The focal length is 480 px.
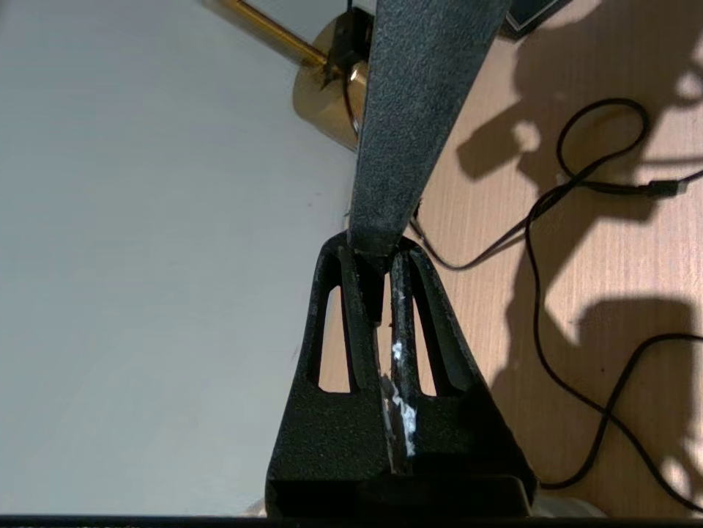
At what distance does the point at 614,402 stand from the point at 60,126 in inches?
19.31

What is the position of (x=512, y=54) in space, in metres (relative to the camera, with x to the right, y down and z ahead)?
(0.162, -0.212, 0.488)

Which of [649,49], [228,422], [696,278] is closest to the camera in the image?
[696,278]

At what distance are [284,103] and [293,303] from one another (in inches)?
9.61

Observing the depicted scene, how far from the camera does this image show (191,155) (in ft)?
1.60

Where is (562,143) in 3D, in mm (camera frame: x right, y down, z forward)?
(179, -103, 412)

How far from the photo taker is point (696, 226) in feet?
1.04

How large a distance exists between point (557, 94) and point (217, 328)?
0.40 metres

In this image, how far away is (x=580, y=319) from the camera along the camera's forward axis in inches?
13.96

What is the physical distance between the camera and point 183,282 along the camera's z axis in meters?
0.47

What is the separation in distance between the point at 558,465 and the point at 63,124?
0.49 meters

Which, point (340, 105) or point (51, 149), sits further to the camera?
point (340, 105)

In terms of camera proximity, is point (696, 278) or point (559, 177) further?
point (559, 177)

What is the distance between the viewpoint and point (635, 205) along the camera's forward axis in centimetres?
35.1

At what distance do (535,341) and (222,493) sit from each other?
342mm

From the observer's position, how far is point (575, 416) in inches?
13.21

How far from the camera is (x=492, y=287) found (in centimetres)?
42.0

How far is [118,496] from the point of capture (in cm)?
40.9

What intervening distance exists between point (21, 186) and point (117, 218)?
3.12 inches

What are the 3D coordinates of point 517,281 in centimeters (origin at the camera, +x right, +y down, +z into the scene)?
(13.8, 1.5, 40.3)

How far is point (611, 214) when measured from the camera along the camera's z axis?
362mm

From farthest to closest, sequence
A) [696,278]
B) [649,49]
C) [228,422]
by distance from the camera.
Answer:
[228,422]
[649,49]
[696,278]

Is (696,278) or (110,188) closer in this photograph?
(696,278)
